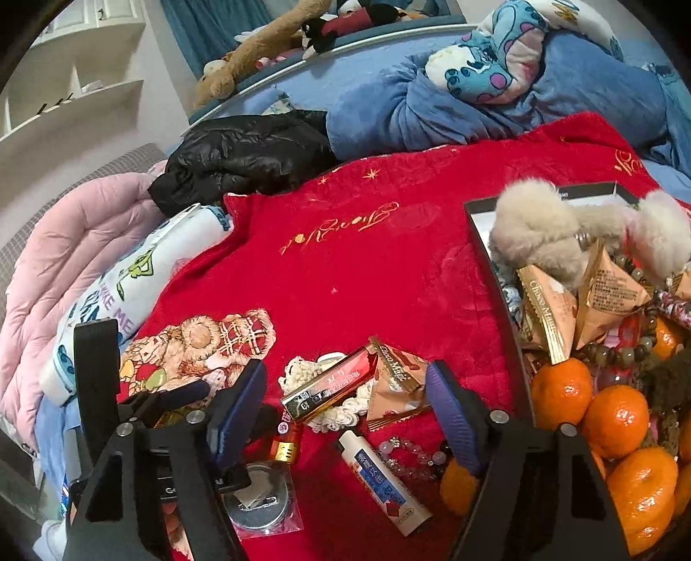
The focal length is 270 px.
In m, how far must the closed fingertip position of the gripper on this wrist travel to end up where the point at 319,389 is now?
0.05

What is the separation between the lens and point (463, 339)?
0.18 m

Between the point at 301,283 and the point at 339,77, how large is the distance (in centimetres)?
107.3

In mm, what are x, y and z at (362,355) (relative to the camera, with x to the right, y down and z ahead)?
(12, 41, 172)

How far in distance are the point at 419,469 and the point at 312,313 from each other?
0.18 metres

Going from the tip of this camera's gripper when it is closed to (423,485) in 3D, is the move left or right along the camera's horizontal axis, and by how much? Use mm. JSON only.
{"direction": "right", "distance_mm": 41}

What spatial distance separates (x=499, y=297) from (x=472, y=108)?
0.53m

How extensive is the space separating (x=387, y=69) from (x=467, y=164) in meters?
0.41

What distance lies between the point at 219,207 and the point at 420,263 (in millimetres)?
448

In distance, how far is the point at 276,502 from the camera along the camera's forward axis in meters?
0.13

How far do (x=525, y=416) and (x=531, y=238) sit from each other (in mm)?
96

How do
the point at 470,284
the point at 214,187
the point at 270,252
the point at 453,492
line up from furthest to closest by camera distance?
the point at 214,187 → the point at 270,252 → the point at 470,284 → the point at 453,492

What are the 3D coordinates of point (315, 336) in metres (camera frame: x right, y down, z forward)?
(-0.025, 0.038, 0.234)

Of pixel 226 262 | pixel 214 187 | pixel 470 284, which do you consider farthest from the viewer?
pixel 214 187

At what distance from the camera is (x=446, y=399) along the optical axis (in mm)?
85

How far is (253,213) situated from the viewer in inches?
23.73

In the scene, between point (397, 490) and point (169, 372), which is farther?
point (169, 372)

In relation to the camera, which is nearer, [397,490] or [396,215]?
[397,490]

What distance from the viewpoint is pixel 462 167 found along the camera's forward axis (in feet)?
1.24

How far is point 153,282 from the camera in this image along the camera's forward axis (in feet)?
1.33

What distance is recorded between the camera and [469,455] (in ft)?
0.20

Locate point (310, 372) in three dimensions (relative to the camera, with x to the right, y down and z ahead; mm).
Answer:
(-23, 55, 178)

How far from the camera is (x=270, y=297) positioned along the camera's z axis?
12.16 inches

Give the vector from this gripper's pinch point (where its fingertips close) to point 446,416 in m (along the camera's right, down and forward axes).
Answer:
(0.036, 0.008, -0.045)

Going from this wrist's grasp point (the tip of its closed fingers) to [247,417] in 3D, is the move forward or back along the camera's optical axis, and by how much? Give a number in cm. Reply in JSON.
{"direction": "back", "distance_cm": 4.3}

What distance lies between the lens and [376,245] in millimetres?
311

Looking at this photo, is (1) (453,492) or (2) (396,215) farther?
(2) (396,215)
